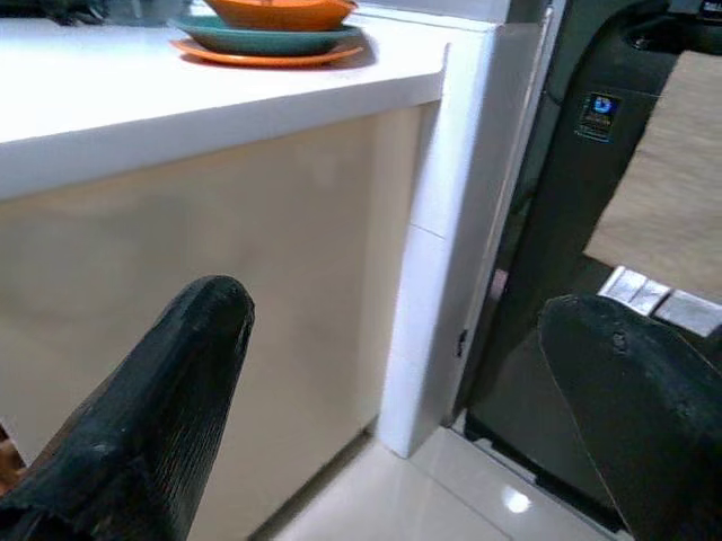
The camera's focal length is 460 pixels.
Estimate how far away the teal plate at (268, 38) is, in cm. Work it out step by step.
Real size ≈ 15.8 cm
Edges: (185, 32), (337, 43)
Apparent size = √((337 − 185)² + (43 − 32)²) = 152 px
Depth = focal length × real size / apparent size = 460 × 15.8 / 152 = 47.8 cm
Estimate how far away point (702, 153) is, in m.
0.51
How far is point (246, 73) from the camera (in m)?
0.45
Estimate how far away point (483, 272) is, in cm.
75.3
